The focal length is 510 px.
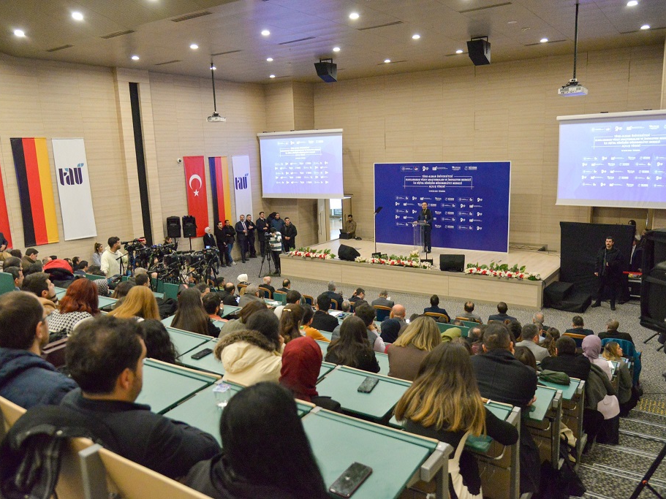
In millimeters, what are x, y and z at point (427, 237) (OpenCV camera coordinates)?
(2265, -281, 12167)

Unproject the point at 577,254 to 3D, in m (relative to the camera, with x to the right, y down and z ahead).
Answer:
(4.83, 0.10, 10.00)

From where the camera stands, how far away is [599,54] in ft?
35.9

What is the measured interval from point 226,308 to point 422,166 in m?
8.08

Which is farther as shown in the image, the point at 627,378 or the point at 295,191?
the point at 295,191

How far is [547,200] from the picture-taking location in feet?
39.3

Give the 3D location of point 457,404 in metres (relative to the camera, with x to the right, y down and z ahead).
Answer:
(0.54, 0.68, 2.22)

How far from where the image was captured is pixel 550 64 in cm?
1152

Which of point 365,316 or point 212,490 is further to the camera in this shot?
point 365,316

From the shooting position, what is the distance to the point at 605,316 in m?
8.62

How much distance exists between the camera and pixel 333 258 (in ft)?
36.9

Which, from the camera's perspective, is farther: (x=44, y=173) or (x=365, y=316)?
(x=44, y=173)

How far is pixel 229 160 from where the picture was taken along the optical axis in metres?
13.7

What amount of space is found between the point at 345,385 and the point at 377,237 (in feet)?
35.7

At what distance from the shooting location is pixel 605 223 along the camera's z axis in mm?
10726

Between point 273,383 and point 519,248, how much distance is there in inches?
476

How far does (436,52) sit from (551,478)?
9.53 meters

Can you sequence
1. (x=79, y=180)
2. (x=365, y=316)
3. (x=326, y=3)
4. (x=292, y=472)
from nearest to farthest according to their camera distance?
(x=292, y=472), (x=365, y=316), (x=326, y=3), (x=79, y=180)

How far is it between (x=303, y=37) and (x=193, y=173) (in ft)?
17.0

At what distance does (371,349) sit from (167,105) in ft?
34.2

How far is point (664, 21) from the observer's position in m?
8.48

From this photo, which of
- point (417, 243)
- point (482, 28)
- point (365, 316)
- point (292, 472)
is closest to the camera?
point (292, 472)

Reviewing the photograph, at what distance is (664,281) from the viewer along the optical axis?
297 centimetres
